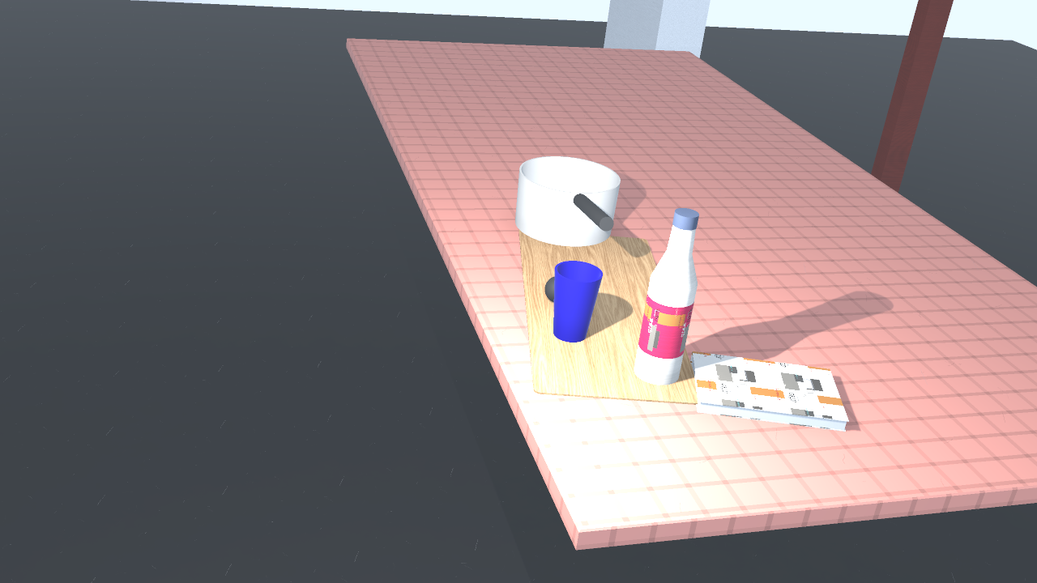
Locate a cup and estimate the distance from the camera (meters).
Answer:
(574, 299), 1.408 meters

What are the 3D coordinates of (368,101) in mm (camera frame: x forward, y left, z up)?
(4320, 616, 778)

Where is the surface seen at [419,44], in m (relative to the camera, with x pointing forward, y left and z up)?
(2.803, 0.264, 0.658)

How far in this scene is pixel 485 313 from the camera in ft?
4.920

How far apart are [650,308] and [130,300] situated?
5.751 feet

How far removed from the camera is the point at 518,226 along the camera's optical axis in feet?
5.823

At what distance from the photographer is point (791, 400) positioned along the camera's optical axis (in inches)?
52.94

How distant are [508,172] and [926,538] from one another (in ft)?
3.694

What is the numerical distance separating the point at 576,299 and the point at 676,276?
0.522 feet

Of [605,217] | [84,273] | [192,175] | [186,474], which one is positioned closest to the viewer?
[605,217]

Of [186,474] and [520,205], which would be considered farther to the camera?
[186,474]

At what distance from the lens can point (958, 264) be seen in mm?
1844

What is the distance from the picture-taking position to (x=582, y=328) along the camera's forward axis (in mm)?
1438

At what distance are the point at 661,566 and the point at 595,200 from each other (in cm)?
73.5

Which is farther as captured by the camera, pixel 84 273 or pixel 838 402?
pixel 84 273

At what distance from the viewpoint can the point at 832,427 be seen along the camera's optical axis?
132.2 centimetres

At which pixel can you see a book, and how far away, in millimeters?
(767, 391), 1358 millimeters

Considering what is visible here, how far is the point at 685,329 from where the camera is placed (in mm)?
1344

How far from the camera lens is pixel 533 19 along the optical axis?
5.981 metres
